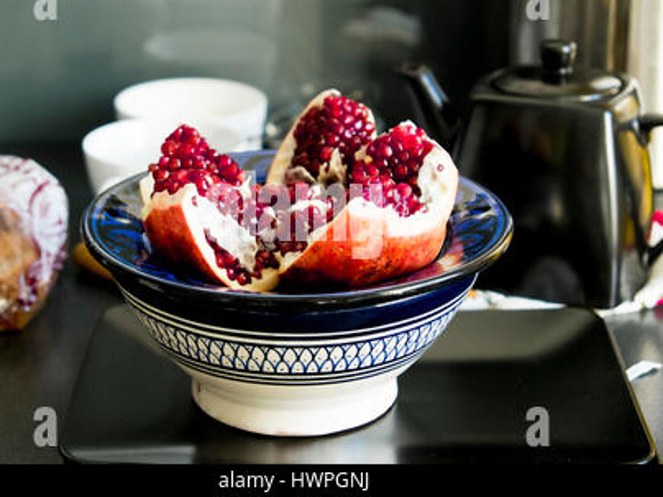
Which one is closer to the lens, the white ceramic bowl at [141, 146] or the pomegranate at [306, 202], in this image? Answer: pomegranate
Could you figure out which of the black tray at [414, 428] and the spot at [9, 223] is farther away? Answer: spot at [9, 223]
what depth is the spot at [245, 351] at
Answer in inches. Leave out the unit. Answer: 24.5
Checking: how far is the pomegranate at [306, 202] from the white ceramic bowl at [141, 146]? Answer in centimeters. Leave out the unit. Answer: 29.9
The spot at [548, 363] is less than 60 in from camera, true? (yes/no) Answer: yes
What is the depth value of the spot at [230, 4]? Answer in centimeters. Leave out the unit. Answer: 102.6
